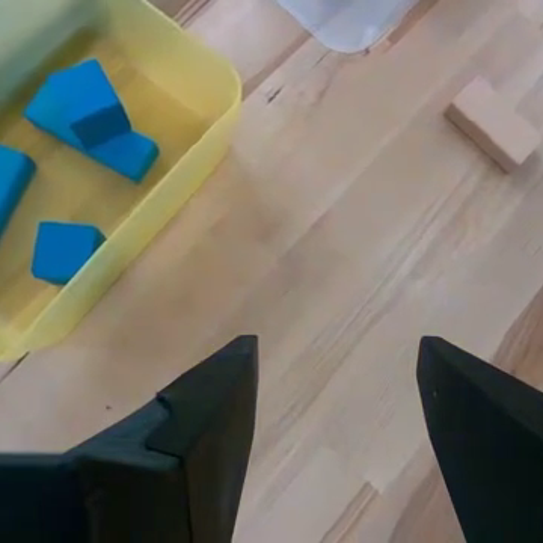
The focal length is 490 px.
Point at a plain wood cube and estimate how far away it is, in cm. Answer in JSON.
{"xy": [481, 113], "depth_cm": 31.6}
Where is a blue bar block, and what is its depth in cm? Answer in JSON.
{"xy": [2, 172], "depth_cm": 26.9}
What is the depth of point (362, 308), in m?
0.297
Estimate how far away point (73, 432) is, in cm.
26.6
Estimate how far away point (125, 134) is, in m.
0.283
